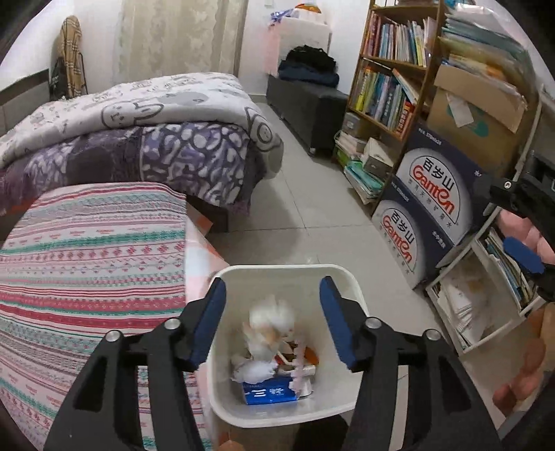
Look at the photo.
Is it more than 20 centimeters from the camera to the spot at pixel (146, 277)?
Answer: yep
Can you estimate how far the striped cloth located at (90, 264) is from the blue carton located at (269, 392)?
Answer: 41.5 centimeters
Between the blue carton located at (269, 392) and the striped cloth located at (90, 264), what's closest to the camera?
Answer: the striped cloth
